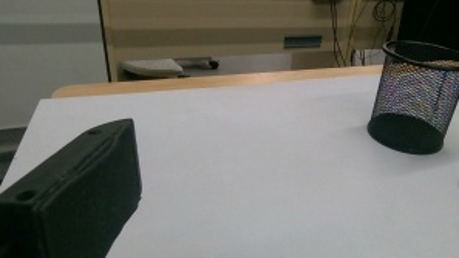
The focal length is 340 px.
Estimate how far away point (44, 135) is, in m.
0.329
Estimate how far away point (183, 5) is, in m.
1.403
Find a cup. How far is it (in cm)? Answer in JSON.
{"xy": [427, 68], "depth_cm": 30.8}
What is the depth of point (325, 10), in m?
1.641
